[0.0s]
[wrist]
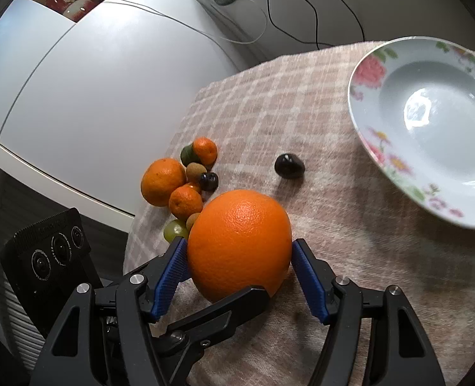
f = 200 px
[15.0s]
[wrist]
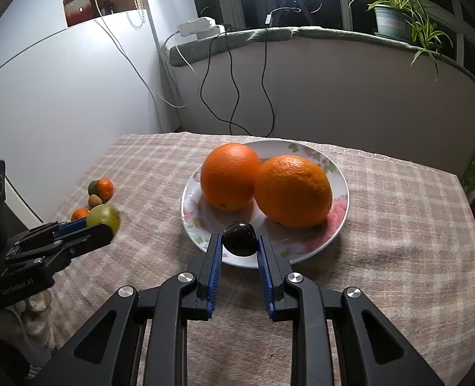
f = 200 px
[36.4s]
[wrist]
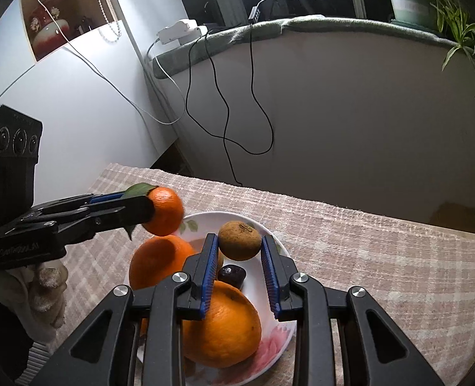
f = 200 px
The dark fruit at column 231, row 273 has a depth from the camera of 16.6 cm.
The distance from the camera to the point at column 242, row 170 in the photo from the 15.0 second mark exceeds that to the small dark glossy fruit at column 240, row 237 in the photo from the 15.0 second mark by 6.6 cm.
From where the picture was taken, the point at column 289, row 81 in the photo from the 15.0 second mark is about 47.4 cm away.
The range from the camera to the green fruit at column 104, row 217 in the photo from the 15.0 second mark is 13.4 cm.
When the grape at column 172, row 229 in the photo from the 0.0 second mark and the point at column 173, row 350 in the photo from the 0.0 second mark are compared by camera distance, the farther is the grape at column 172, row 229 in the photo from the 0.0 second mark.
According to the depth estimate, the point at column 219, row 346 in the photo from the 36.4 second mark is 8.7 cm from the camera.
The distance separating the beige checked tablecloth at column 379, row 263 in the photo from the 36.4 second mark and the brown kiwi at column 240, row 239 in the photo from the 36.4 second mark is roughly 14.9 cm.
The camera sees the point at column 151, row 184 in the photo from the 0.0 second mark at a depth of 24.9 cm.
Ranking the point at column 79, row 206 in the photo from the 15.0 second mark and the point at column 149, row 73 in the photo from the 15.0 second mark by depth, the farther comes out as the point at column 149, row 73 in the photo from the 15.0 second mark.
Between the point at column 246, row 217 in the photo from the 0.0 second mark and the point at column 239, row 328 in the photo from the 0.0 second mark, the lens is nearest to the point at column 246, row 217 in the photo from the 0.0 second mark.
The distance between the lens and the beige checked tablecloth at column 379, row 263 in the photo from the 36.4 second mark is 14.8 cm.
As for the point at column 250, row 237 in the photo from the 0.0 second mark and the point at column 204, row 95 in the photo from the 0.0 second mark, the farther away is the point at column 204, row 95 in the photo from the 0.0 second mark.
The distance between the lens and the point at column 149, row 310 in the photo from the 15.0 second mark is 6.4 cm.
